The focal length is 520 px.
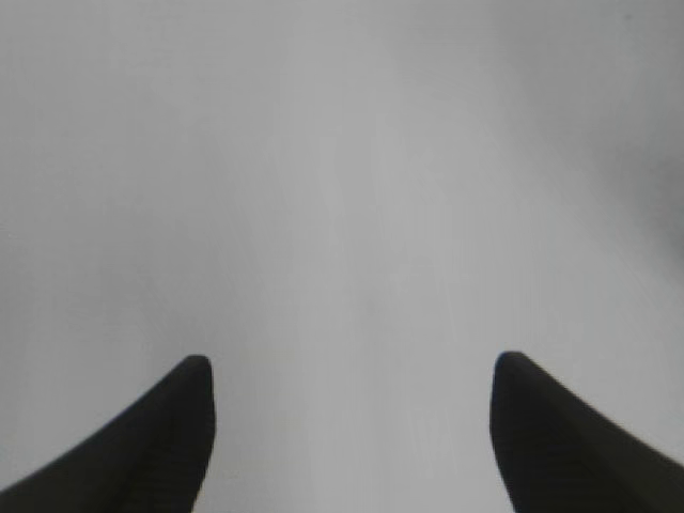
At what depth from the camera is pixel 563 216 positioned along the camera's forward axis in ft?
0.96

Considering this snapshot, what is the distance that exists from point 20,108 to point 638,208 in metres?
0.34

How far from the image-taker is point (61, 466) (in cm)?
7.5

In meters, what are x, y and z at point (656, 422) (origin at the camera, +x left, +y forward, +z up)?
(-0.166, 0.279, -0.097)

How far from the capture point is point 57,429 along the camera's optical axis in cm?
26.8

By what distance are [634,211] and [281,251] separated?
7.74 inches

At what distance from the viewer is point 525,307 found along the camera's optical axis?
285 mm

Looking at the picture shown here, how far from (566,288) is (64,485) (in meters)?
0.27

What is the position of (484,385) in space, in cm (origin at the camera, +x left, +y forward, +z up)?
(-7.5, 27.8, -7.7)

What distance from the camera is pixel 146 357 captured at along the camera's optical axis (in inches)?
10.78

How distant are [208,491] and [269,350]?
0.245ft

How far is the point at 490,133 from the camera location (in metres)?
0.30

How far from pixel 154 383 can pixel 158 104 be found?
0.491 feet

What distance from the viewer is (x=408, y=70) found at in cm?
30.0

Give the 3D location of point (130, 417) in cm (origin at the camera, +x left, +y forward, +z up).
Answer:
(3.5, 8.8, -3.0)

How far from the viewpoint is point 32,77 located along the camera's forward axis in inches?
11.40

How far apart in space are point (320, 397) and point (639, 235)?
196 mm

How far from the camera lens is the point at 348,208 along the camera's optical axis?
0.29 m
